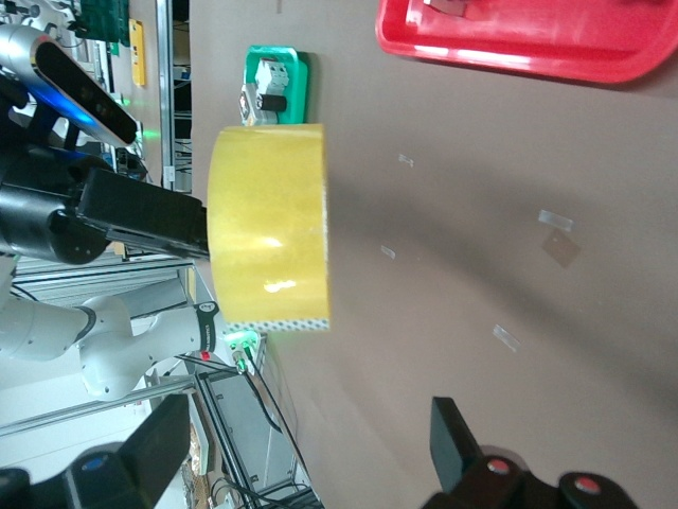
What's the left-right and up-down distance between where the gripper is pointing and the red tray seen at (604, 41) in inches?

8.4 inches to the right and 8.1 inches up

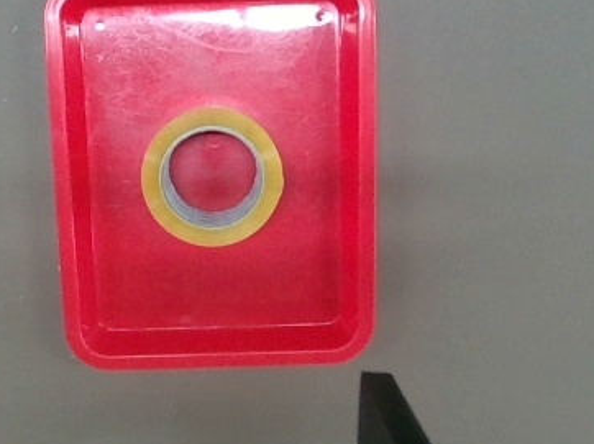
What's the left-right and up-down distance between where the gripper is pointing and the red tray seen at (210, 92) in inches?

0.2 inches to the right and 2.8 inches up

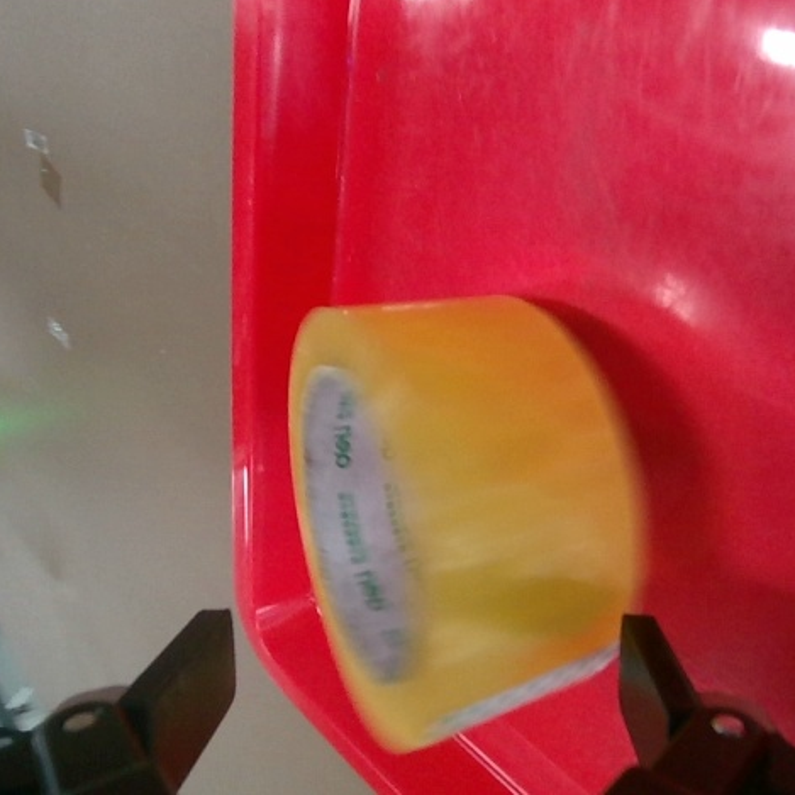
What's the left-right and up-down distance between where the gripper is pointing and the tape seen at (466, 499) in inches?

0.3 inches to the right and 1.7 inches up

